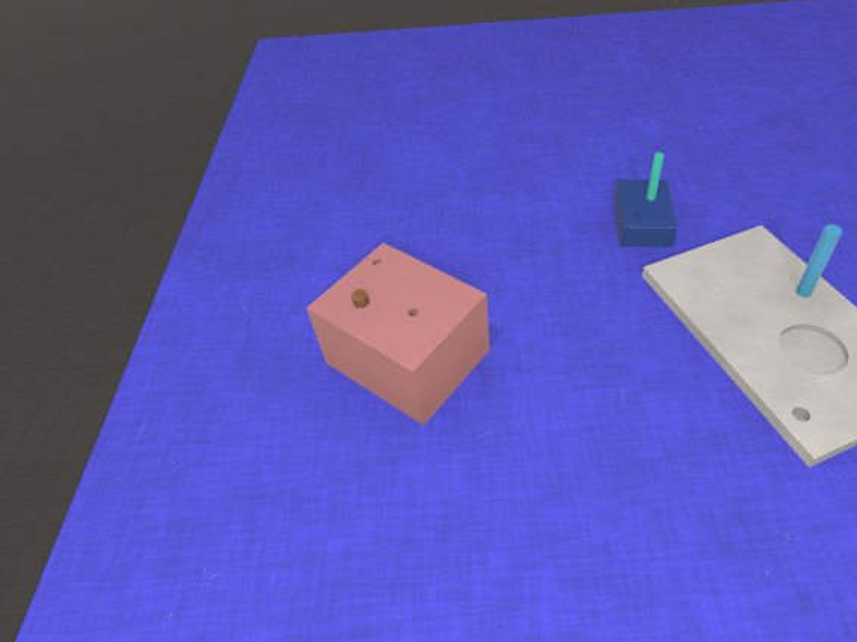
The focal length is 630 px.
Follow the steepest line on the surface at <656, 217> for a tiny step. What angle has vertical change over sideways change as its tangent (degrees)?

Roughly 0 degrees

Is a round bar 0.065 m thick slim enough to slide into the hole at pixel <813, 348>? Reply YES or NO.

NO

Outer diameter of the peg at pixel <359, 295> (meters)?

Roughly 0.011 m

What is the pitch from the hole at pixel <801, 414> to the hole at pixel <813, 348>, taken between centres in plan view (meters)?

Roughly 0.059 m

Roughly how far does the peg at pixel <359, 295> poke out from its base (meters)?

Roughly 0.007 m

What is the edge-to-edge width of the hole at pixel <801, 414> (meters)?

Roughly 0.011 m

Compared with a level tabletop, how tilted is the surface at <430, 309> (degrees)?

Roughly 0 degrees

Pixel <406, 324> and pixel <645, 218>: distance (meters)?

Roughly 0.238 m

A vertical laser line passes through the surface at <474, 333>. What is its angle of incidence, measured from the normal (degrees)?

Roughly 90 degrees

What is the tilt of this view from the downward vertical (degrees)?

Roughly 41 degrees

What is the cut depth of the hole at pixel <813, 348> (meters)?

Roughly 0.006 m

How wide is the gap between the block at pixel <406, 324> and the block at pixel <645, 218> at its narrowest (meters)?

Roughly 0.156 m

